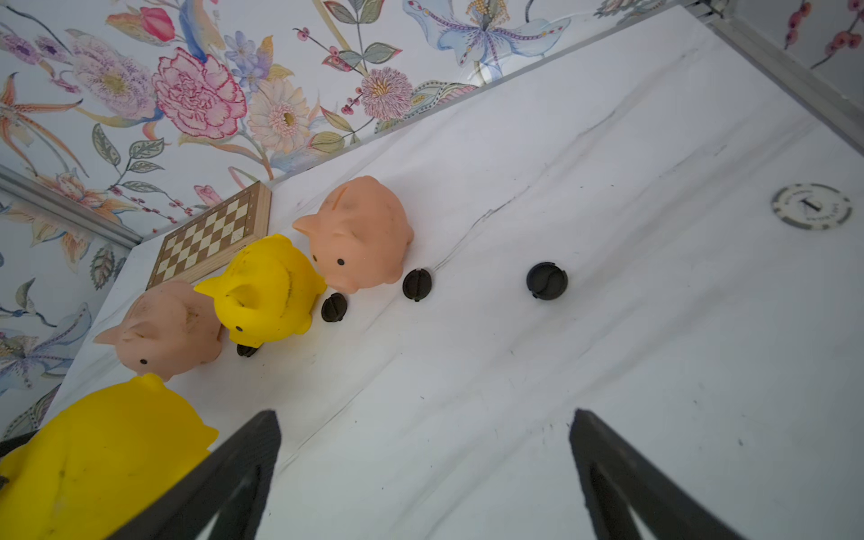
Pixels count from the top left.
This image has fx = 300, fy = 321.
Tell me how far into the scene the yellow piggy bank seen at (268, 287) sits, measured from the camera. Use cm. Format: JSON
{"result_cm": 31.9}

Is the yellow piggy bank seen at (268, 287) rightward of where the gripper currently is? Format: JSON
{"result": false}

